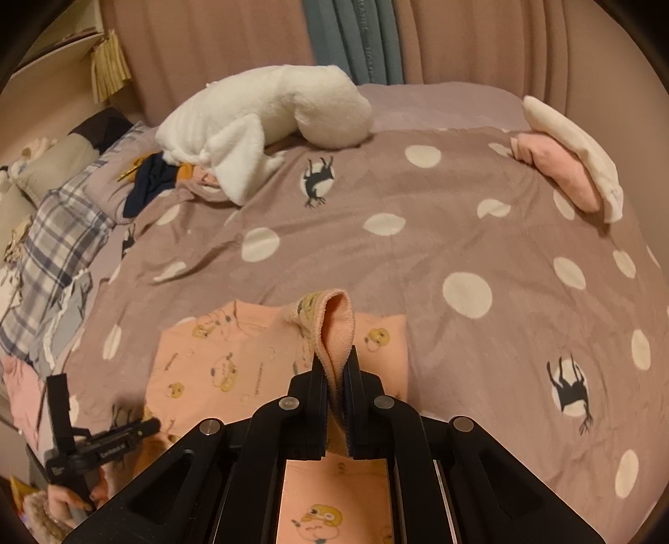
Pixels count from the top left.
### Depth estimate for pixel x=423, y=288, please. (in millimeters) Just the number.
303

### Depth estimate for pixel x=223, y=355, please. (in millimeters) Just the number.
288

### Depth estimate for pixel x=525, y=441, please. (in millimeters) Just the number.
168

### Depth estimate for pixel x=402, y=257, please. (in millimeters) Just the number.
335

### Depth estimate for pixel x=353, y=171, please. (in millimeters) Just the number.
429

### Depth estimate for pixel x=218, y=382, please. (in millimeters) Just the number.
265

